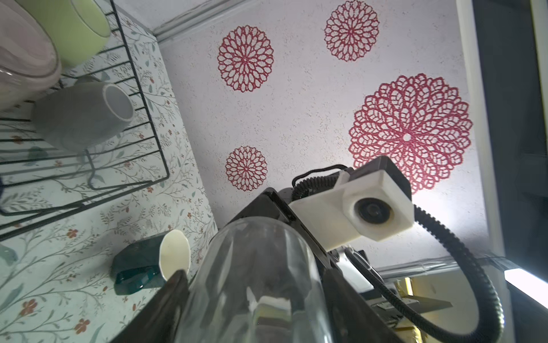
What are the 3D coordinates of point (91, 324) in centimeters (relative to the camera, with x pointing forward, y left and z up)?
(28.6, 24.8, -21.7)

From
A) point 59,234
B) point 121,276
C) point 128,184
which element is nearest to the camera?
point 59,234

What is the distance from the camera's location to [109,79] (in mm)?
431

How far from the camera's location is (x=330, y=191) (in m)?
0.145

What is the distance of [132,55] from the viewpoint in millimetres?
526

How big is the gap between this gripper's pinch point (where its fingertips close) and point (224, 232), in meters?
0.027

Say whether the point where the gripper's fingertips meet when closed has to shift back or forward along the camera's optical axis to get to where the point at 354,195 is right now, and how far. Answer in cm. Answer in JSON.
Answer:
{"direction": "forward", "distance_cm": 3.4}

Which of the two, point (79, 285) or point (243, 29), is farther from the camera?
point (243, 29)

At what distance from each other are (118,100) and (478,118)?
966 millimetres

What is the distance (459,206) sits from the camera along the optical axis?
66.3 centimetres

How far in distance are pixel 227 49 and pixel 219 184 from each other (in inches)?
18.64

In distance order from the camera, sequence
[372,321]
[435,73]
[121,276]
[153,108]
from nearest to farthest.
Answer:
[372,321] → [121,276] → [153,108] → [435,73]

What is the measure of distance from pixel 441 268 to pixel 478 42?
2.267ft

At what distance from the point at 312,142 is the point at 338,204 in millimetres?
586

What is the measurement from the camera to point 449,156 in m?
0.641

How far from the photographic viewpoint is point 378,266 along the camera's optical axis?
2.419ft

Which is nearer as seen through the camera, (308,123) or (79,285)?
(79,285)

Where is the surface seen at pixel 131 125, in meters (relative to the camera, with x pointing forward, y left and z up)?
(0.462, 0.302, 0.101)

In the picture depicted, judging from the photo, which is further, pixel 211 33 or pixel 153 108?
pixel 211 33

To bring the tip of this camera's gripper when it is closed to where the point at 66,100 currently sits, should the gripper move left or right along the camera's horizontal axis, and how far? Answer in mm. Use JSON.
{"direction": "left", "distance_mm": 255}

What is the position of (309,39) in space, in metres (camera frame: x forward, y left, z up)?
(0.644, -0.175, 0.412)

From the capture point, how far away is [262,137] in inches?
28.57

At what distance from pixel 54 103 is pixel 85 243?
0.199 meters

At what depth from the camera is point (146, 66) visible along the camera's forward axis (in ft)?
1.889

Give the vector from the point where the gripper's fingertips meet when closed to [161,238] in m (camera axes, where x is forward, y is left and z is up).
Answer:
(0.223, 0.157, -0.055)

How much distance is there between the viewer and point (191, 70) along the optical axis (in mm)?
728

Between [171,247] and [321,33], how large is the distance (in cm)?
72.7
